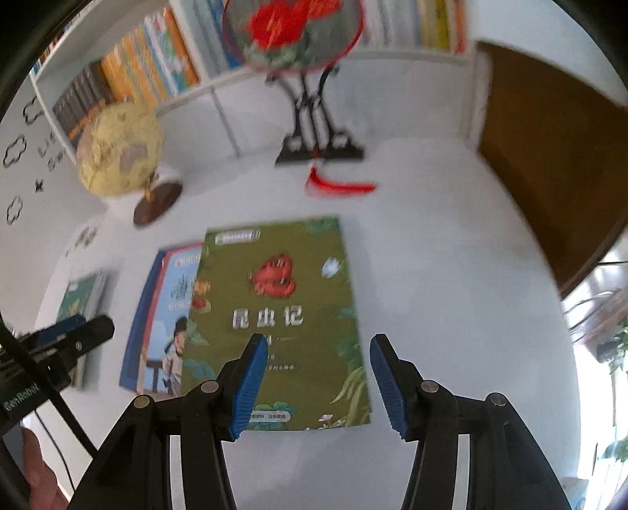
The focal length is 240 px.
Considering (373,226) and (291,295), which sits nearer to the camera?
(291,295)

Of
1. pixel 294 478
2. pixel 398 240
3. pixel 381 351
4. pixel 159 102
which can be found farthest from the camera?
pixel 159 102

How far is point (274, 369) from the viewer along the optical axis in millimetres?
191

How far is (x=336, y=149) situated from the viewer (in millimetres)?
366

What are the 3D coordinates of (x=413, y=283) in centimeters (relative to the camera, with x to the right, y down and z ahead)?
(9.8, 0.5, 23.4)

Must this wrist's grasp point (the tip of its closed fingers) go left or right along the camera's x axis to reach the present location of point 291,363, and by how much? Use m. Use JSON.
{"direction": "left", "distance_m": 0.022}

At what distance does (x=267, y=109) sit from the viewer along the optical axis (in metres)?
0.37

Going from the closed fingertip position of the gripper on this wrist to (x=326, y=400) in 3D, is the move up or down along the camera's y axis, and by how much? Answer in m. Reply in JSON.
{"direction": "down", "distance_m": 0.060}

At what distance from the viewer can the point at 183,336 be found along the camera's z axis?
228 mm

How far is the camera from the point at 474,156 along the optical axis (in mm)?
338

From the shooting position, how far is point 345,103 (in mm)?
358

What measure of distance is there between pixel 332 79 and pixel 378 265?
34.3cm

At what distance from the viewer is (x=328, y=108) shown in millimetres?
367

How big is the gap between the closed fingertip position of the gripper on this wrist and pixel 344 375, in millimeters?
72

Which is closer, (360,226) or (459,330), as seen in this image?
(459,330)

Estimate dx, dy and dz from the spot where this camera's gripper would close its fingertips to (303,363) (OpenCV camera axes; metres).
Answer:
(-0.013, 0.034, 0.064)

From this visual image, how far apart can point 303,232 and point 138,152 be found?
32.2 centimetres

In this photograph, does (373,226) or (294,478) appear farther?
(373,226)

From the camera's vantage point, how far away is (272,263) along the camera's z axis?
249 millimetres

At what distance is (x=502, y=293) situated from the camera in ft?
0.68

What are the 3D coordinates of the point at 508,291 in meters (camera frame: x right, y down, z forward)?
(0.211, 0.014, 0.205)

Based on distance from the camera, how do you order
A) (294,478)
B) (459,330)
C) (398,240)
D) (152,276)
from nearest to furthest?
(294,478) → (459,330) → (398,240) → (152,276)

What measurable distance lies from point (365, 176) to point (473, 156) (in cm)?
23.0

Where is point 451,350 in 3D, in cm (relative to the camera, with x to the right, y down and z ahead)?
(12.3, 6.6, 19.1)

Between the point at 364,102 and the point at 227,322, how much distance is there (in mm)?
427

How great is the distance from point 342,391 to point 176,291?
0.739 feet

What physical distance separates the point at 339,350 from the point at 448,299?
0.400 feet
